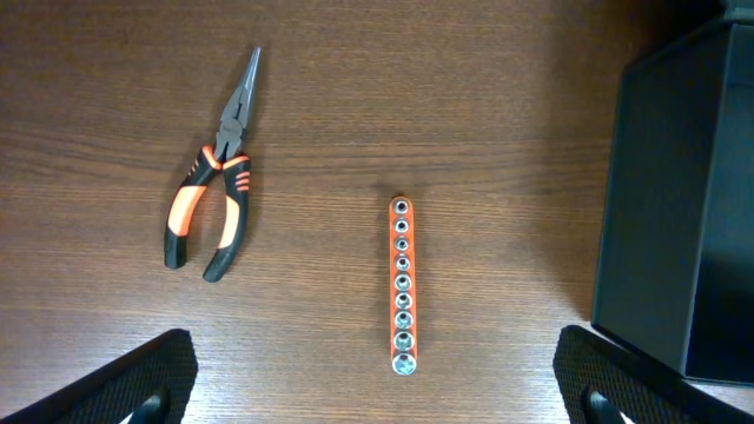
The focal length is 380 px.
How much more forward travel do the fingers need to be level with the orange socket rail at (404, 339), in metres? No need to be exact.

0.13

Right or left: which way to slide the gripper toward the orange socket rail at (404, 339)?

right

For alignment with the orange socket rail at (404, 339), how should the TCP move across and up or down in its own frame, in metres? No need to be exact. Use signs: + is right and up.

0.02, -0.12

